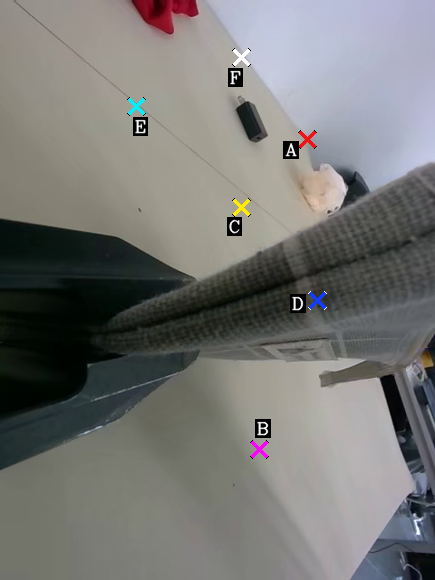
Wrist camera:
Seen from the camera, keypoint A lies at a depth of thirty-four inches.
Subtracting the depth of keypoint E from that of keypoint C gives four inches.
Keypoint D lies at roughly two inches from the camera.
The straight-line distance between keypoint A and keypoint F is ten inches.
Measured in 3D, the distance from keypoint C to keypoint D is fourteen inches.
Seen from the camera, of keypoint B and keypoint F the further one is keypoint F.
